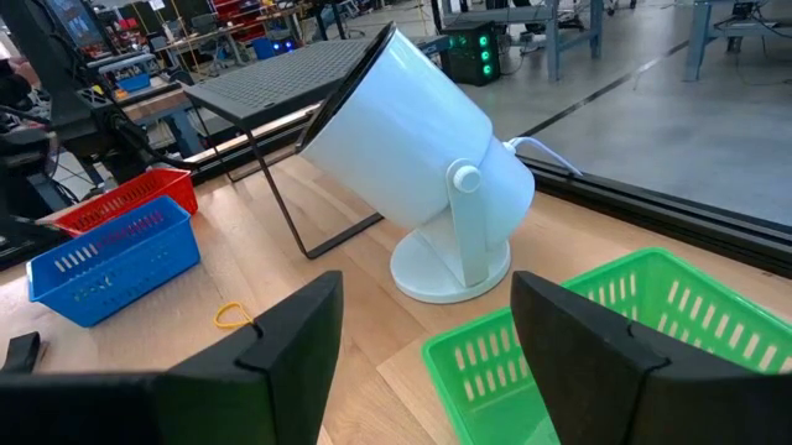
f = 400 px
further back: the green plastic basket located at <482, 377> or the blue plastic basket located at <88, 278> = the blue plastic basket
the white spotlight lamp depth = 23.4 cm
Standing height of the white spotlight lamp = 18.5 cm
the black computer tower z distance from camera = 315.1 cm
